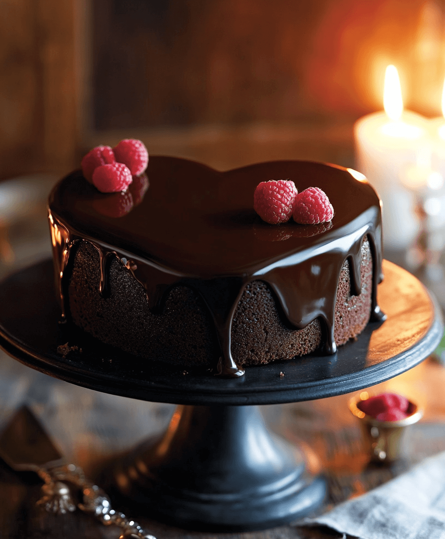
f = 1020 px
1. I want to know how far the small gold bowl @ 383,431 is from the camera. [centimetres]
60.4 cm
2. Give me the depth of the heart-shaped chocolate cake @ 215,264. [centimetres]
48.5 cm
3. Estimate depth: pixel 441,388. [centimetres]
68.7 cm
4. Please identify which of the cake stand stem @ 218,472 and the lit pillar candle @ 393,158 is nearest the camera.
the cake stand stem
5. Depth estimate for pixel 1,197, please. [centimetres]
85.9 cm
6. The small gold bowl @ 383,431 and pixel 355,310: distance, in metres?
0.108 m
